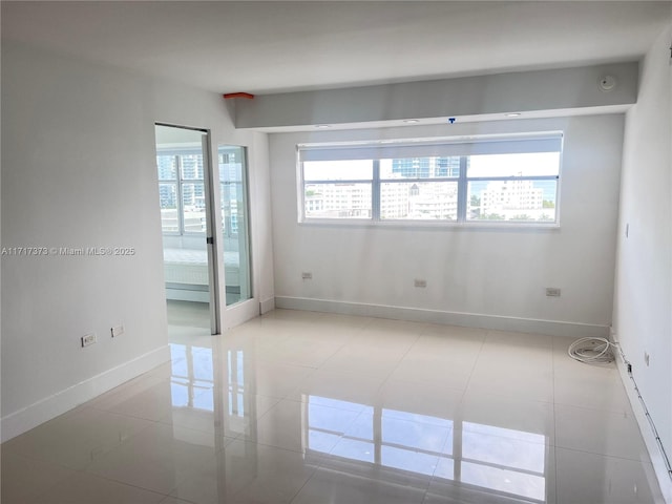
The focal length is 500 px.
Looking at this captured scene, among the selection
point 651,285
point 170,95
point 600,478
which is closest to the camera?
point 600,478

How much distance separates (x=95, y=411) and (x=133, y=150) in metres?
1.96

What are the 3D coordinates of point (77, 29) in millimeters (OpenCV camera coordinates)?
(-1457, -1250, 2797)

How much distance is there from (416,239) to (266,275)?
1.86 meters

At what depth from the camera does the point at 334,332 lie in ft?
17.0

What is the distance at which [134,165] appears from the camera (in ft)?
12.9

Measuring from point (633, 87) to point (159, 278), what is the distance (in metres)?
4.09

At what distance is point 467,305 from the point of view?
531cm

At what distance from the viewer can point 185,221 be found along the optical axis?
6.60 m

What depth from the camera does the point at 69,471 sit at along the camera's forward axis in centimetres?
270

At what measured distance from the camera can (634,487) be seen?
98.0 inches

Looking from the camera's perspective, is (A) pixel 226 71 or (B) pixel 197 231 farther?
(B) pixel 197 231

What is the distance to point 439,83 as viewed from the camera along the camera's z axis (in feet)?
14.2

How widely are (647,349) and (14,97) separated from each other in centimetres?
418

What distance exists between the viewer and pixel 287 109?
16.1ft

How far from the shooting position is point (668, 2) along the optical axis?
8.16 feet

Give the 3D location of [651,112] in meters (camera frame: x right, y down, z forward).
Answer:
(2.05, -0.90, 3.23)

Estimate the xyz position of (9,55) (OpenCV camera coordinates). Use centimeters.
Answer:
(-194, -117, 296)

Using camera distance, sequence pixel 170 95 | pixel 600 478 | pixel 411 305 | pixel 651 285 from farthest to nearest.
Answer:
pixel 411 305 → pixel 170 95 → pixel 651 285 → pixel 600 478

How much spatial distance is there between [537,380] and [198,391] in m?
2.60

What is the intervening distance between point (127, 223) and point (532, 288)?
3835 millimetres

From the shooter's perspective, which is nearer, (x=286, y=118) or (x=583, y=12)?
(x=583, y=12)

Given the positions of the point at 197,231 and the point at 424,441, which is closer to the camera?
the point at 424,441
